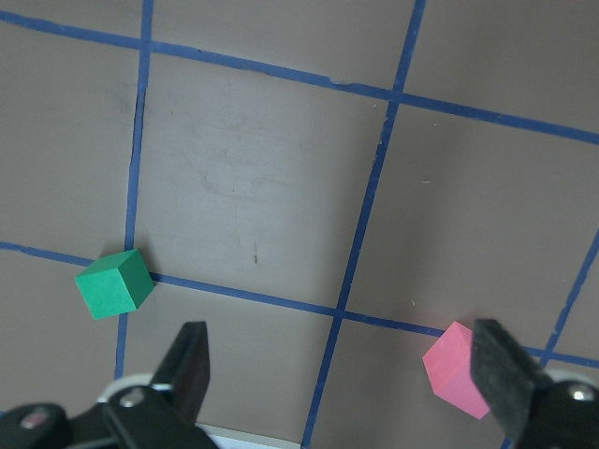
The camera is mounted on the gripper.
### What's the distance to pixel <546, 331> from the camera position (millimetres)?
483 mm

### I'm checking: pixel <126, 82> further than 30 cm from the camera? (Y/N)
Y

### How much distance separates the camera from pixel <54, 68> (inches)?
16.5 in

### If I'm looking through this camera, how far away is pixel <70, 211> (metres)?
0.466 m

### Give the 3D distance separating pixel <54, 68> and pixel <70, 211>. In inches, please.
5.7 in

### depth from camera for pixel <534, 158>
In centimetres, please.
42.4 cm

